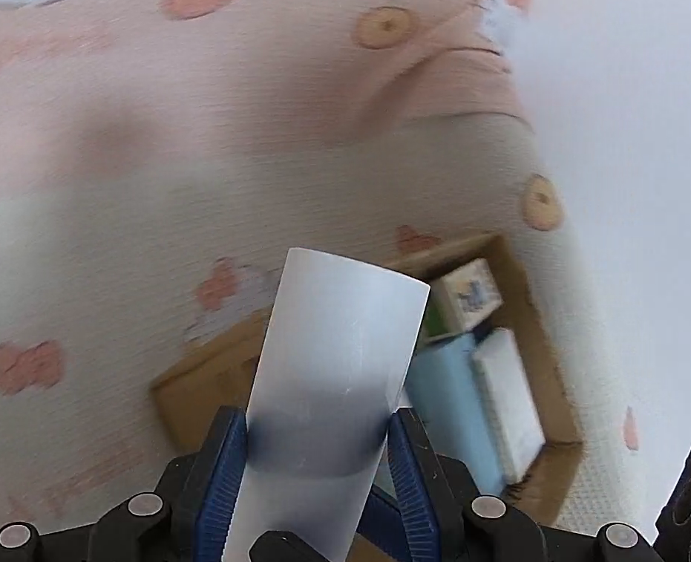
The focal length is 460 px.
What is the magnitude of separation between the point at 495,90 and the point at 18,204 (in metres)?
0.437

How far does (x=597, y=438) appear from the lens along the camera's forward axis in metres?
0.375

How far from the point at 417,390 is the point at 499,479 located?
11.2cm

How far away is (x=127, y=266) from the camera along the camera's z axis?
0.331 metres

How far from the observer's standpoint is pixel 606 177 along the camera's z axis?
44.2 centimetres

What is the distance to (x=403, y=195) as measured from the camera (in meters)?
0.471

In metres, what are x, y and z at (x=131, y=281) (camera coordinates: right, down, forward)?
(-0.167, -0.001, 0.330)

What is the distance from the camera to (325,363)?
10.7cm

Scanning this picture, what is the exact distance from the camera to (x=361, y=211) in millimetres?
502

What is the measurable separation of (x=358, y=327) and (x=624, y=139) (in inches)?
18.87

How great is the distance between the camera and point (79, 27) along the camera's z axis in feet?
0.862

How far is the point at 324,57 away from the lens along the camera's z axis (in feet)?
1.381

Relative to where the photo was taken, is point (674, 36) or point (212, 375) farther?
point (674, 36)

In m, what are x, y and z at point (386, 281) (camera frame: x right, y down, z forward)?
(0.010, 0.000, 0.111)

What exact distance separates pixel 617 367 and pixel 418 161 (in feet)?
0.955

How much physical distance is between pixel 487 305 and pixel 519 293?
1.92 inches

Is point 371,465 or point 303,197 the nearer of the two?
point 371,465

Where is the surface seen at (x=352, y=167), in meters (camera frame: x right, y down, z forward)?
(0.008, -0.127, 0.500)

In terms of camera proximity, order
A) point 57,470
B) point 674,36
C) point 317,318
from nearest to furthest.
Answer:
point 317,318, point 57,470, point 674,36

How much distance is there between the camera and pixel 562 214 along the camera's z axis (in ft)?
1.324

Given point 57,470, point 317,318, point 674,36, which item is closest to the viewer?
point 317,318

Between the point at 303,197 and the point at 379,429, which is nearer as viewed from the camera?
the point at 379,429

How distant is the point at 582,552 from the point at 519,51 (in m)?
0.534
